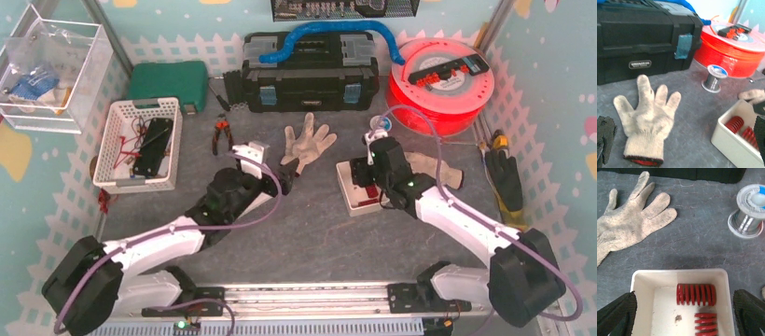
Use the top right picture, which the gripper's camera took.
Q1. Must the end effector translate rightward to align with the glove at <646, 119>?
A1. no

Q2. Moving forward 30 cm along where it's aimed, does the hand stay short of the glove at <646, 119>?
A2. no

